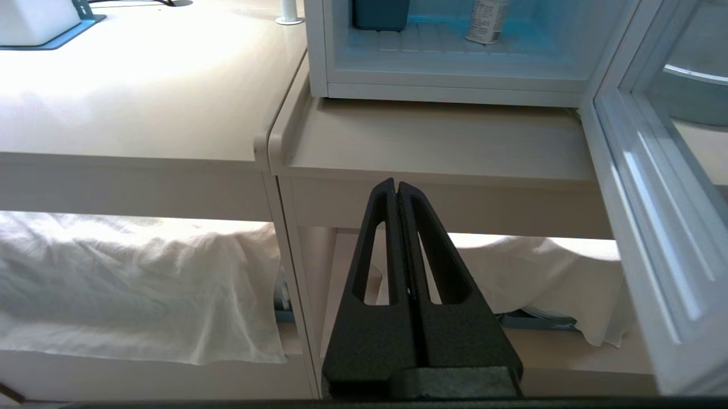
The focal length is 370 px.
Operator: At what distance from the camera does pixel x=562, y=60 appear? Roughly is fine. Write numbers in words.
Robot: nineteen inches
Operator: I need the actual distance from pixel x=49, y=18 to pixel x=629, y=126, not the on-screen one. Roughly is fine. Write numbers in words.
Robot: thirty-five inches
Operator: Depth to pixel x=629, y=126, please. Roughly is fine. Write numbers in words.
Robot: fifteen inches
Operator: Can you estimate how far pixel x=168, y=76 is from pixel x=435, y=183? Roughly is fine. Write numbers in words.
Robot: seventeen inches
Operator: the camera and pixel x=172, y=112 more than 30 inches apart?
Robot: no
